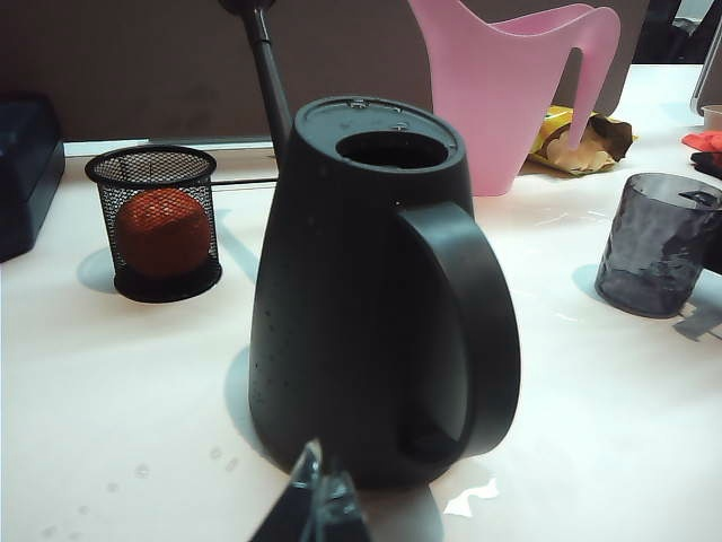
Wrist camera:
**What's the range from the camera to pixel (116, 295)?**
407 millimetres

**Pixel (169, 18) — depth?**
621 millimetres

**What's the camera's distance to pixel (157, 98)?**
665 millimetres

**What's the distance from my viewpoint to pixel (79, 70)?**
619 millimetres

